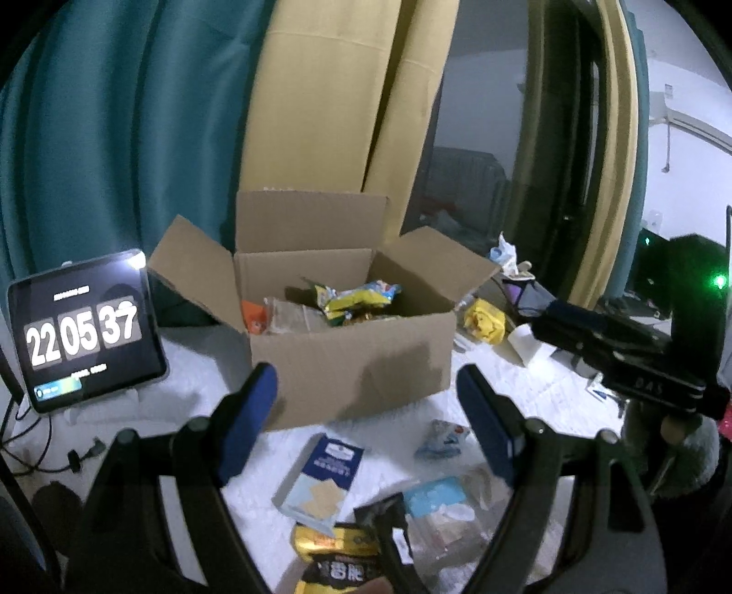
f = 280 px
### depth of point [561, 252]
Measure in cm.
About 95.3 centimetres.

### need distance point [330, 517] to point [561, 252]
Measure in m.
roughly 1.200 metres

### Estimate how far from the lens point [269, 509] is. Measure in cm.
20.4 centimetres or so.

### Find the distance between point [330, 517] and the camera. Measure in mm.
It's about 196 millimetres away.

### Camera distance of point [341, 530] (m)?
Estimated at 0.196 metres.

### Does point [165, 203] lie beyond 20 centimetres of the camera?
yes

